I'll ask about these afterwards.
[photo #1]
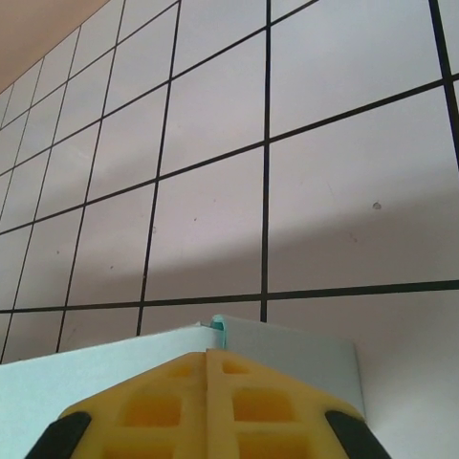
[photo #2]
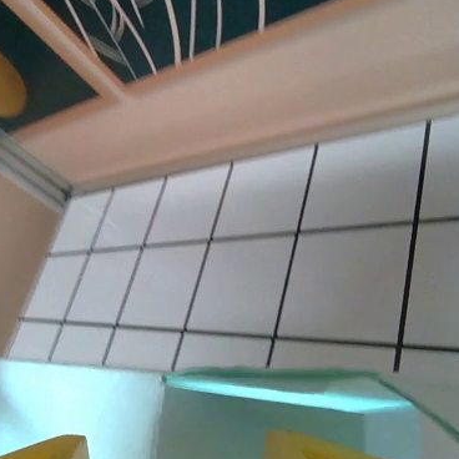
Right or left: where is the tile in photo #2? right
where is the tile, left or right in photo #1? right
